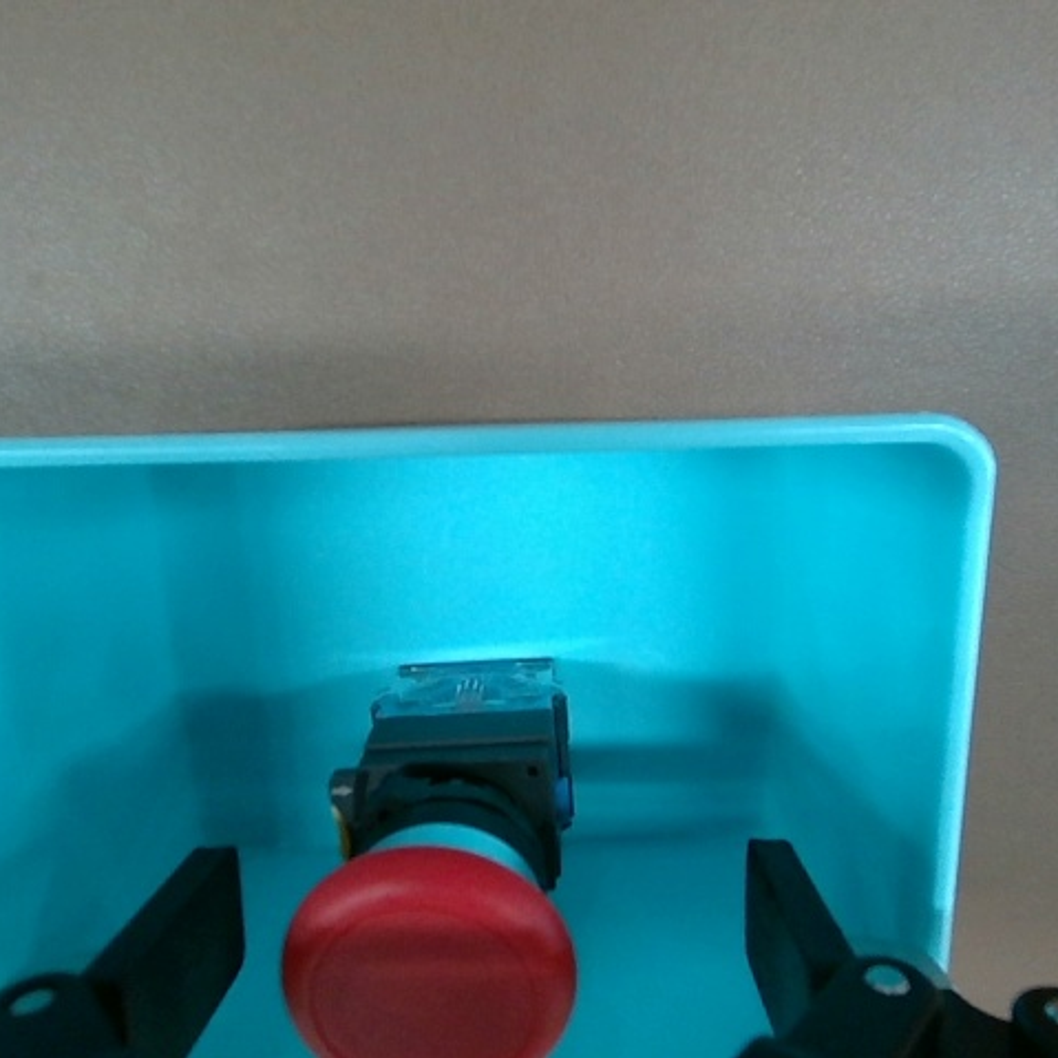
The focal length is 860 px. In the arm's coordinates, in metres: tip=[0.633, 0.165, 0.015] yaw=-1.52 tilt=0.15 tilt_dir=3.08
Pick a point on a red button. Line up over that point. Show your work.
Red button: pixel (425, 950)
Where the gripper would land: (507, 795)
Offset right in the picture ≈ -0.005 m
Offset up in the picture ≈ 0.025 m (measured in the arm's xy plane; from this camera angle, the point appears below the landing spot)
Picture right, in the arm's axes = (cos(yaw), sin(yaw)) = (cos(-1.52), sin(-1.52)) = (0.051, -0.999)
Picture up, in the arm's axes = (-sin(yaw), cos(yaw)) = (0.999, 0.051)
Move = offset right × picture right + offset up × picture up = -0.005 × (0.051, -0.999) + 0.025 × (0.999, 0.051) = (0.025, 0.006) m
Target = tip + move = (0.633, 0.165) + (0.025, 0.006) = (0.658, 0.171) m
Distance to move = √(0.025² + 0.006²) = 0.026 m
Lined up to begin with (within 0.02 m)? 0.026 ≥ 0.02, so no
